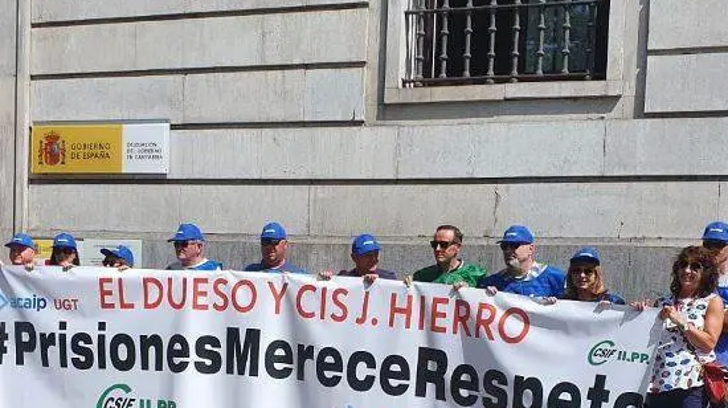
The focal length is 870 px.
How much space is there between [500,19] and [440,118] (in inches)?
43.4

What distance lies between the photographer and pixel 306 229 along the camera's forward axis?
7988mm

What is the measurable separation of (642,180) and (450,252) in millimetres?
1817

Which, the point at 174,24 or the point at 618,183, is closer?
the point at 618,183

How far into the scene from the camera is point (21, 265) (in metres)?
7.31

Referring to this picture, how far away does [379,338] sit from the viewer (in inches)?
242

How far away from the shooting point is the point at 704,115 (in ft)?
22.5

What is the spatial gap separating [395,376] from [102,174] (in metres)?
4.20

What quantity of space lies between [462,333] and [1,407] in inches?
154

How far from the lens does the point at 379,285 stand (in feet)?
20.2

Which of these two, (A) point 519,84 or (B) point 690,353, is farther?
(A) point 519,84

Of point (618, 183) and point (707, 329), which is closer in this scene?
point (707, 329)

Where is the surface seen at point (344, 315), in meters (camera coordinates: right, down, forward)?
(-0.14, 0.81, 6.26)

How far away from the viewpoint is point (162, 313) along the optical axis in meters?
6.75

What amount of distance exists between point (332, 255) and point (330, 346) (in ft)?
5.21

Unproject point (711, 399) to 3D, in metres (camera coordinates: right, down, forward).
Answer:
(2.26, 1.27, 5.54)

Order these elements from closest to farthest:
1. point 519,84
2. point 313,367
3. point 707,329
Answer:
point 707,329 → point 313,367 → point 519,84

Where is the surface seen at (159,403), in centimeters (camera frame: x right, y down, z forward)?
(-159, 155, 673)

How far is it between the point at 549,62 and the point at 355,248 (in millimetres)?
2612

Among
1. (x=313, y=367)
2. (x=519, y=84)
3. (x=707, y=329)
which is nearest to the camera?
(x=707, y=329)

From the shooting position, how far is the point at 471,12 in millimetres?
7915

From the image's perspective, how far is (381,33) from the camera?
7943 mm

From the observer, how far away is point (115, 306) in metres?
6.89
